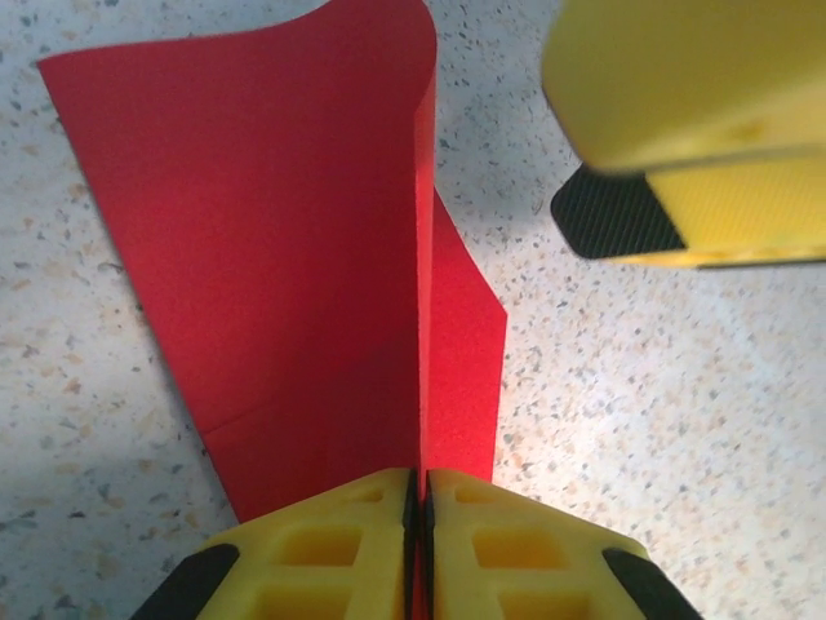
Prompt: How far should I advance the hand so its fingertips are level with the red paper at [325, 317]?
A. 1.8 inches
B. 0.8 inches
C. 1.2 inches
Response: A.

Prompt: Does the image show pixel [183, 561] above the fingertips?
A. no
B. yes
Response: A.

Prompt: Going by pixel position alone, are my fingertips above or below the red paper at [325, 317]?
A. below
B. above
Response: A.

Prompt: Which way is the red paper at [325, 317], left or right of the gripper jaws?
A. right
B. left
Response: B.

